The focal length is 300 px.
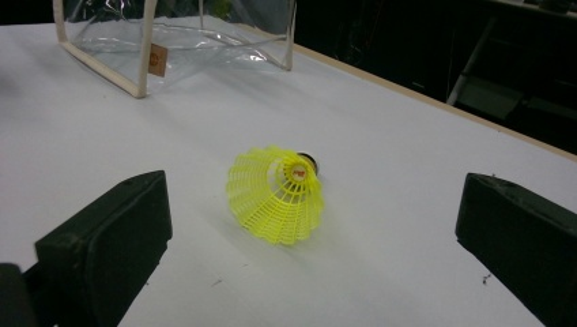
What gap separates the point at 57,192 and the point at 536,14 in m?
1.120

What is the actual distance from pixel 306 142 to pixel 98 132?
0.628 ft

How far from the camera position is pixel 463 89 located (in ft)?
4.894

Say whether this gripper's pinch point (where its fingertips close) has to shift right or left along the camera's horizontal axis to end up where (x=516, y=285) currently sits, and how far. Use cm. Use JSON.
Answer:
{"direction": "right", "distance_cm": 4.7}

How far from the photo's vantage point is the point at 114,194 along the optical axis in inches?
2.78

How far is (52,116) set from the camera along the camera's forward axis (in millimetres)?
273

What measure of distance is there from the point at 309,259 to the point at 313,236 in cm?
2.0

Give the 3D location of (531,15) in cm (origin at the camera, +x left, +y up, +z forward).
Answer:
(-67.4, 40.8, 81.5)

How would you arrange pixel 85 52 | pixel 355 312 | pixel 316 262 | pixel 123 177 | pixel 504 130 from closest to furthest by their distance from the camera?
pixel 355 312, pixel 316 262, pixel 123 177, pixel 85 52, pixel 504 130

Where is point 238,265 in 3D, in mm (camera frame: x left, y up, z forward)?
(30, -62, 179)

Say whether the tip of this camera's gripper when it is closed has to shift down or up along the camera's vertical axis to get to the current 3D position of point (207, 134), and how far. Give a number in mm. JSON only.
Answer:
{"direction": "up", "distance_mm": 34}

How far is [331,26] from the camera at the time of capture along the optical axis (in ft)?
5.259

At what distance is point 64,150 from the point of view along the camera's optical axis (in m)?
0.238

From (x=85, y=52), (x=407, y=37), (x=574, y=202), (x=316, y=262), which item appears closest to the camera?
(x=316, y=262)

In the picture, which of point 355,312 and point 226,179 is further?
point 226,179

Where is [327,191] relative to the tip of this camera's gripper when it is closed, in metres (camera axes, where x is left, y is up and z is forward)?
(-0.023, -0.017, 0.131)

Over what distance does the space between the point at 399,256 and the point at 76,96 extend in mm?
343

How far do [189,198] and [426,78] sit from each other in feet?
6.141

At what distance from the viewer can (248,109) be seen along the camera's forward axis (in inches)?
13.21

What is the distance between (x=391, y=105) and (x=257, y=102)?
0.181 meters

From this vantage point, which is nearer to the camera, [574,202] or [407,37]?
[574,202]

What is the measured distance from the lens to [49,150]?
0.235 metres

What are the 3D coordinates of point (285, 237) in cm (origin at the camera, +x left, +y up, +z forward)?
(0.2, -4.9, 19.6)

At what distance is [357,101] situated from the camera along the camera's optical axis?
1.293ft

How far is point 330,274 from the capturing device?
182 millimetres

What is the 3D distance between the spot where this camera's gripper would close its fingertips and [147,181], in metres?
0.058

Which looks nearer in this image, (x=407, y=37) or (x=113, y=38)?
(x=113, y=38)
